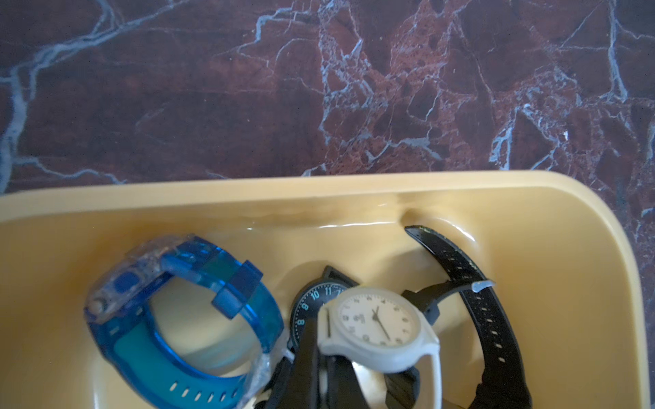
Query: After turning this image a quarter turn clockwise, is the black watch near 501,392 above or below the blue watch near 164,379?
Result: Below.
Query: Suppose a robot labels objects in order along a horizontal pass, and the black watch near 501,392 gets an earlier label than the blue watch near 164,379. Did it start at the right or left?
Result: Right.
